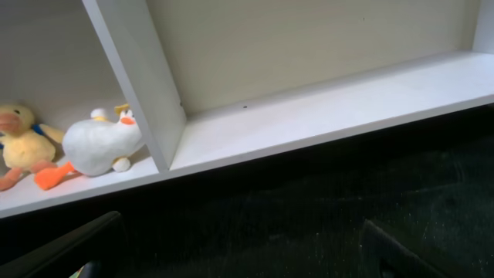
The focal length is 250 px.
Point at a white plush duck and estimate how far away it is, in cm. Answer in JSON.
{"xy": [102, 141], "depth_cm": 32.2}
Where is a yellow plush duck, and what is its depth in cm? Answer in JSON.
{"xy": [28, 147], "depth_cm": 39.3}
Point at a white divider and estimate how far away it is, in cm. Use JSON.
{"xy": [120, 18], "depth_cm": 27.7}
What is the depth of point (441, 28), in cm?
46.9
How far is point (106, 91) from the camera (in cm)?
43.0
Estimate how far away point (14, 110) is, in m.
0.394
